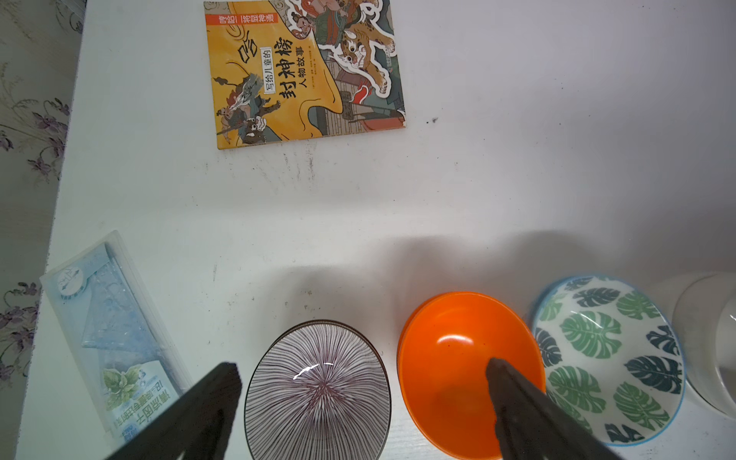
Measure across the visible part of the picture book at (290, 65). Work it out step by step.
True size ≈ 22.9 cm
Opposite edges: (211, 75), (396, 53)
Apparent size = √((396 − 211)² + (75 − 53)²) = 186 px
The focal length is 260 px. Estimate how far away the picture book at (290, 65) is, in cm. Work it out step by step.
Distance = focal length × true size ÷ apparent size = 260 × 22.9 ÷ 186 = 32.0 cm
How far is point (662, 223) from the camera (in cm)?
30.0
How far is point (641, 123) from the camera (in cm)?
32.3
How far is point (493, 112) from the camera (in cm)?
32.3
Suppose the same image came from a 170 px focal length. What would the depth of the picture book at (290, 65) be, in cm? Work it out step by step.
Distance = focal length × true size ÷ apparent size = 170 × 22.9 ÷ 186 = 20.9 cm
